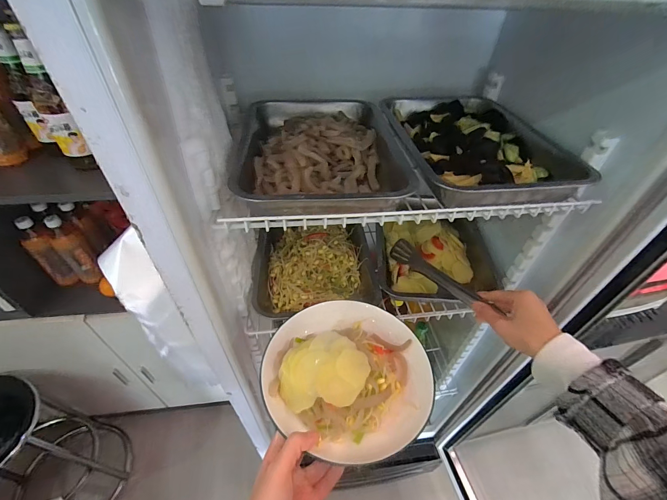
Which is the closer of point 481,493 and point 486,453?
point 481,493

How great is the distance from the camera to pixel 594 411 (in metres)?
0.309

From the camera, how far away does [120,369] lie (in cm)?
100.5

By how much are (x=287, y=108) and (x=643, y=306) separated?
80.9cm

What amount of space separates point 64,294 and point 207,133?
2.941 feet

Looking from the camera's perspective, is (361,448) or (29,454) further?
(29,454)

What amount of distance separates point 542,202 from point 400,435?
1.086ft

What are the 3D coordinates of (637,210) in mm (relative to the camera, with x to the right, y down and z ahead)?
(368, -48, 374)

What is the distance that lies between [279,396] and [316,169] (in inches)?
11.59

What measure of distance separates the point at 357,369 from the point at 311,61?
1.918ft

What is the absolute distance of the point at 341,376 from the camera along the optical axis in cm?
33.5

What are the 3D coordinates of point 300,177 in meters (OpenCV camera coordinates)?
(-0.041, -0.090, 0.387)

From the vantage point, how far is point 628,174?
0.377 metres

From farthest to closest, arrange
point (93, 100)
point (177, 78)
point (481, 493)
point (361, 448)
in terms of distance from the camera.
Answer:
point (481, 493), point (361, 448), point (177, 78), point (93, 100)

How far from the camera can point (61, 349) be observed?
106.7 centimetres

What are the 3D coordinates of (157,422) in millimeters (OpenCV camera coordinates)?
(-720, 704, 1262)

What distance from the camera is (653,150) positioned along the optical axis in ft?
1.144

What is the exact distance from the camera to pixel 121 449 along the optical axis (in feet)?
3.923

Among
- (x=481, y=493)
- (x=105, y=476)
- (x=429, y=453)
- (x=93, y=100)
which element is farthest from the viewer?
(x=105, y=476)

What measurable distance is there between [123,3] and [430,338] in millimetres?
936

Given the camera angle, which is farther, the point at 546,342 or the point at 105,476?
the point at 105,476

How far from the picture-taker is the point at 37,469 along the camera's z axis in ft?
3.886

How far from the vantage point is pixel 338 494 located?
1.150 meters
